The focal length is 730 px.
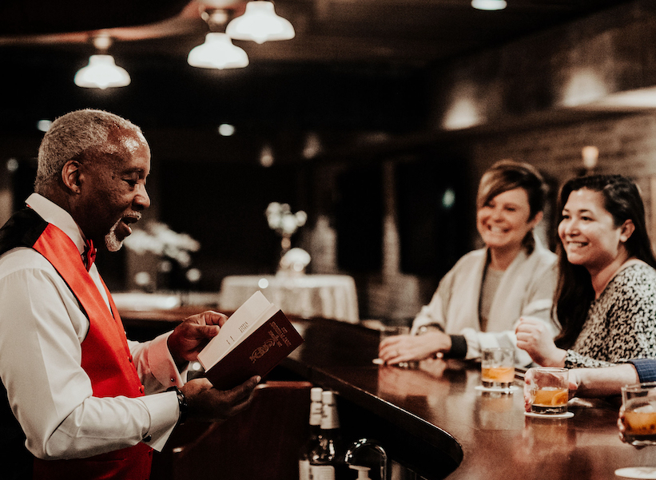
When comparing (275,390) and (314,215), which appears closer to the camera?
(275,390)

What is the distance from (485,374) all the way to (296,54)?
544cm

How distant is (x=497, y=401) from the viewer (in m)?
1.93

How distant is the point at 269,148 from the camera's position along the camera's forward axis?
11078mm

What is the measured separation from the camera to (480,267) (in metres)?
3.05

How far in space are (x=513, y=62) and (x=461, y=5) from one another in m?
1.21

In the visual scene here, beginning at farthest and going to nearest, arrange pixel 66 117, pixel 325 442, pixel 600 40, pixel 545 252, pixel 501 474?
pixel 600 40, pixel 545 252, pixel 325 442, pixel 66 117, pixel 501 474

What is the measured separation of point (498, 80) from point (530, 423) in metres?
5.22

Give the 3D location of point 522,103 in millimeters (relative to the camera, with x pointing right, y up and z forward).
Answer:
(1628, 1145, 6145)

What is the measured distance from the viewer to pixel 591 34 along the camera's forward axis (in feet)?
17.5

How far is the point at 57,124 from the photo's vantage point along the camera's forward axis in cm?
165

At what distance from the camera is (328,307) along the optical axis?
6.89 metres

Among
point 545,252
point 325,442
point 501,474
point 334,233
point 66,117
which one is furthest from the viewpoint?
point 334,233

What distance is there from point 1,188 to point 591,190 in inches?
383

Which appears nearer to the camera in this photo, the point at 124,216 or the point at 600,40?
the point at 124,216

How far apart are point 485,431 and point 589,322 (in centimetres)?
78

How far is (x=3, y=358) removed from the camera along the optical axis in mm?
1445

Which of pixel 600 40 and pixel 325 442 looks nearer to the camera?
pixel 325 442

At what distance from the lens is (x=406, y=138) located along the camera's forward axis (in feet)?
26.8

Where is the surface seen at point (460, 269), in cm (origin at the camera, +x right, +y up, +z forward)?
(57, -13, 316)

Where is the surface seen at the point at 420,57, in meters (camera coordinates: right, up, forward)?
(0.90, 1.78, 7.13)

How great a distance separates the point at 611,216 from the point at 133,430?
1.49 metres

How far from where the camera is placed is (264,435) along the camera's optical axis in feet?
7.79
